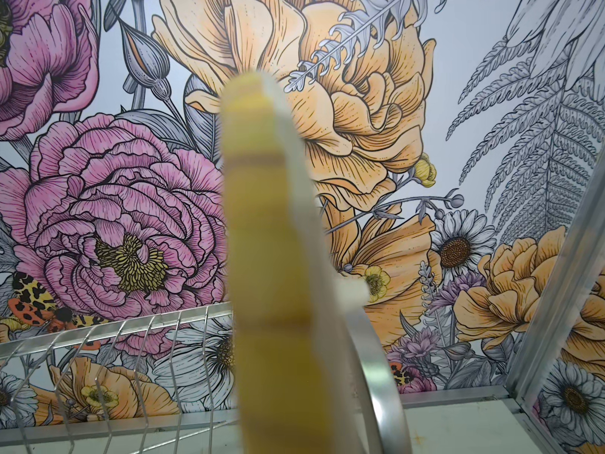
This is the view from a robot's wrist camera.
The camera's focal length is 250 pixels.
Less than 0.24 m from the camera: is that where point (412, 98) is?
No.

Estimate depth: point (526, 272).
About 0.428 m.

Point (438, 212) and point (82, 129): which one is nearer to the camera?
Point (82, 129).

